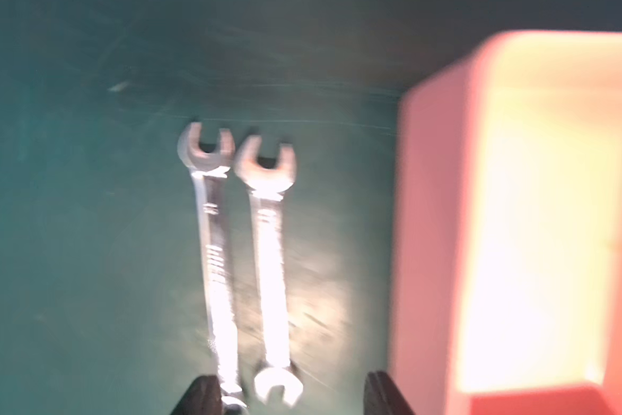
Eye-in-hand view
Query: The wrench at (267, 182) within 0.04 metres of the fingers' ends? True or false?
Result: False.
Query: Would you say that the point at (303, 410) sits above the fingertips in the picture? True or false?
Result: False.
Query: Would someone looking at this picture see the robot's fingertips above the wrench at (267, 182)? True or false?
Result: False.
